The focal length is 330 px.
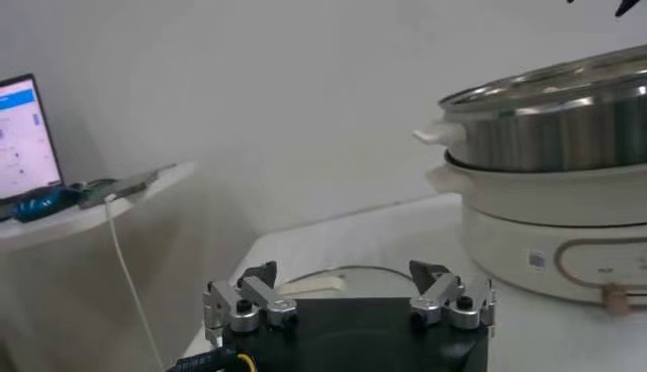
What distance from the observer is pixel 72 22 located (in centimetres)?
70.1

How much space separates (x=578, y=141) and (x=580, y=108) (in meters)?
0.028

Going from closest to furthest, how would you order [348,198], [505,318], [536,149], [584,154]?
[584,154]
[536,149]
[505,318]
[348,198]

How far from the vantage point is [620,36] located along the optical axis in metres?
0.618

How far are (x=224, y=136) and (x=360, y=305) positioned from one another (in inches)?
25.34

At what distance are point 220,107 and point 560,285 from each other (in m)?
0.668

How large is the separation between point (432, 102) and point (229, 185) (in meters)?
0.481

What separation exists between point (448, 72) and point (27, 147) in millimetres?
877

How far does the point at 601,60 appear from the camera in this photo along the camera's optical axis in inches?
17.73

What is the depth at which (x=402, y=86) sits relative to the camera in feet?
2.239

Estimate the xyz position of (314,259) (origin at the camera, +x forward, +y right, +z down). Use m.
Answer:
(0.591, -0.021, 0.124)

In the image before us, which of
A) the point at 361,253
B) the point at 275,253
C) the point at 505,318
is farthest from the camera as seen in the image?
the point at 275,253

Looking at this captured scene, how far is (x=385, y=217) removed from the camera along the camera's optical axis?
68.5cm

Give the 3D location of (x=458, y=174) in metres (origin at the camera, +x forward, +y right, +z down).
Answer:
(0.401, 0.159, -0.018)

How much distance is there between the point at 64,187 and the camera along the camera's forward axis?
0.493 m

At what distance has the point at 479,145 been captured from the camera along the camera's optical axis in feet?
1.176

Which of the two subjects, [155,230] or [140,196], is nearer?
[140,196]

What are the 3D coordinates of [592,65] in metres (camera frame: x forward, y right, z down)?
(0.455, 0.369, -0.172)

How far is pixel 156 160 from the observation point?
0.766m

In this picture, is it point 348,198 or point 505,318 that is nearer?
point 505,318

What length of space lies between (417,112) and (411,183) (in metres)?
0.153

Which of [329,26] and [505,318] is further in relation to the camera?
[329,26]

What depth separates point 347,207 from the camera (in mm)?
761
